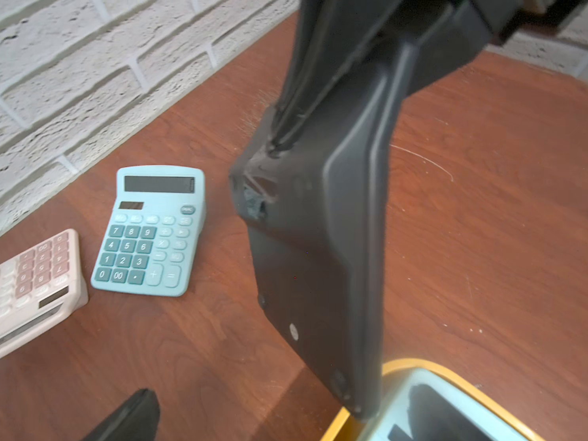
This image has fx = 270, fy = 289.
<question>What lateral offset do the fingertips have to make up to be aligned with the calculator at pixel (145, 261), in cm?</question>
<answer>15.9 cm to the left</answer>
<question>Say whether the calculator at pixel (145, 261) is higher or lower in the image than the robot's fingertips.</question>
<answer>Higher</answer>
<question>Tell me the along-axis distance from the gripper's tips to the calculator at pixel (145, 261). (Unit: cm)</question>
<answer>Approx. 19.9 cm</answer>
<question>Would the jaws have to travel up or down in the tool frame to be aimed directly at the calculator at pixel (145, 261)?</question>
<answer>Down</answer>
